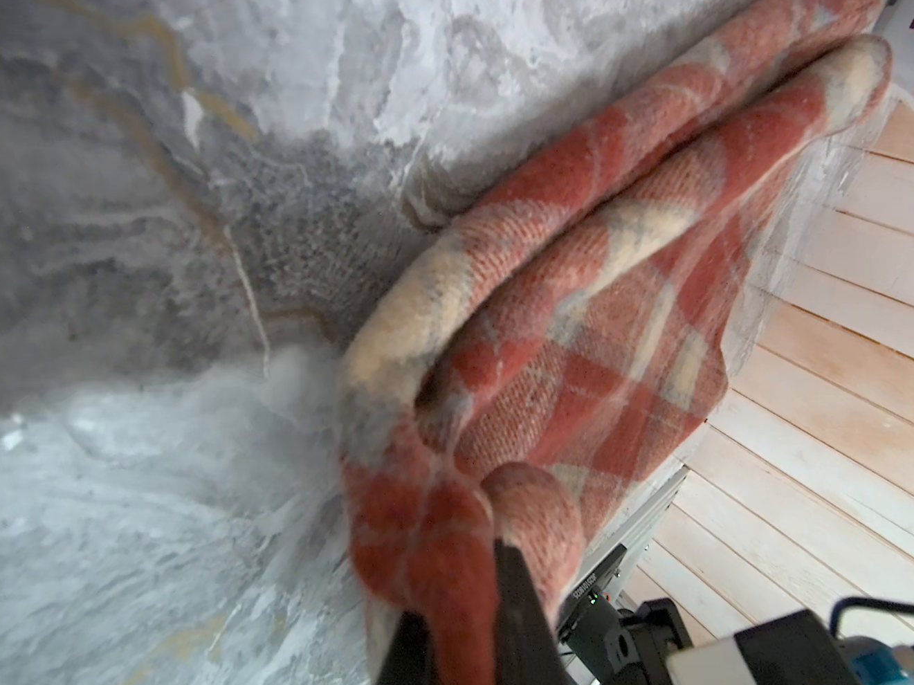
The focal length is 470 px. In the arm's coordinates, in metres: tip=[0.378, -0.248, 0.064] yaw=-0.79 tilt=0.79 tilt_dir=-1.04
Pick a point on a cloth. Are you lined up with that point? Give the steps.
Cloth: at (586, 378)
Going straight down, the gripper lands at: (343, 428)
Error right in the image ≈ 0.084 m
Error up in the image ≈ -0.025 m, ignoring height (the point only appears above the landing spot because of the viewpoint)
Image right, in the arm's axes = (cos(yaw), sin(yaw)) = (cos(-0.79), sin(-0.79)) = (0.704, -0.710)
Image up, in the arm's axes = (-sin(yaw), cos(yaw)) = (0.710, 0.704)
Move = error right × image right + error up × image up = 0.084 × (0.704, -0.710) + (-0.025) × (0.710, 0.704) = (0.041, -0.077) m
New position = tip + move = (0.378, -0.248) + (0.041, -0.077) = (0.419, -0.325) m
Distance to move = √(0.041² + (-0.077)²) = 0.087 m
Lined up (within 0.02 m)? 0.087 ≥ 0.02, so no
